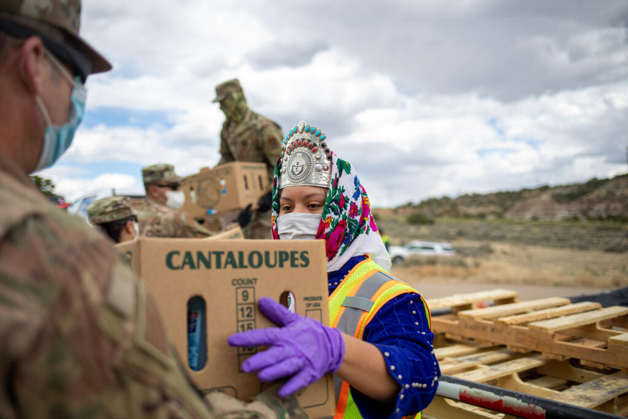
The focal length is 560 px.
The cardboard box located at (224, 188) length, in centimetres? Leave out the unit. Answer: 45.4
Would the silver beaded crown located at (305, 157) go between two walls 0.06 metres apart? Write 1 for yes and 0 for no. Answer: 0
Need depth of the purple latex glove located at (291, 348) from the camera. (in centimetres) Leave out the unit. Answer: 87.4
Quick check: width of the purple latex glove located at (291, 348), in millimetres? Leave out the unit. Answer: 129
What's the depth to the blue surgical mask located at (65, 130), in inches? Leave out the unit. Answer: 31.2
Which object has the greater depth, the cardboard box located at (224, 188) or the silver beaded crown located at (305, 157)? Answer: cardboard box
